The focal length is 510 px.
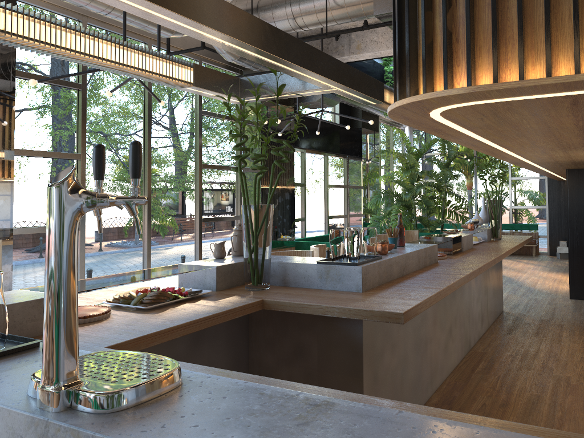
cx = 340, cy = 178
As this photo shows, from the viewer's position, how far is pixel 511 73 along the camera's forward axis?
2087 millimetres

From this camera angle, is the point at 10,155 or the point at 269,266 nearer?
the point at 269,266

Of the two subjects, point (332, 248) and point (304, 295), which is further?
point (332, 248)

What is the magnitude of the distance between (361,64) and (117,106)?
4.89m

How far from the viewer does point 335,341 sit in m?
3.03

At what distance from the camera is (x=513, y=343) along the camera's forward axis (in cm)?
552

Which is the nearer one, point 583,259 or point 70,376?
point 70,376

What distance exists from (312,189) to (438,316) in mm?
6557

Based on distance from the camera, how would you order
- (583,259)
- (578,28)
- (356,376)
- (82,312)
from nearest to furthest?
(578,28) < (82,312) < (356,376) < (583,259)

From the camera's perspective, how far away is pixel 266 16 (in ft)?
18.7

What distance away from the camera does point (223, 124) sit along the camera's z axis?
26.8ft

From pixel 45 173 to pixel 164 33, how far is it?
2.02m

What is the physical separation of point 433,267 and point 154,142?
14.9 feet

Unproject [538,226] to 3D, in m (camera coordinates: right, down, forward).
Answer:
(5.44, 1.31, 13.92)

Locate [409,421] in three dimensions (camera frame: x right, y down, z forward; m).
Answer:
(0.12, 0.43, 0.90)

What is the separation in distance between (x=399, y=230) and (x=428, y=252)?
0.33 metres

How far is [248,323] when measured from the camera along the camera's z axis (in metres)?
3.32

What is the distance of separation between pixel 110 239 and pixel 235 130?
12.6 ft

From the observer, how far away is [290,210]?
29.7 feet

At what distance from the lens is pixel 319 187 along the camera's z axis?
10.9m

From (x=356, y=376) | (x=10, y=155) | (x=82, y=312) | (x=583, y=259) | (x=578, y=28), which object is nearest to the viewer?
(x=578, y=28)

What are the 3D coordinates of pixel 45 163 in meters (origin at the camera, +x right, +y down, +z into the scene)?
(-3.22, -0.16, 5.52)

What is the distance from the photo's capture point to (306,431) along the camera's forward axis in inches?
34.1
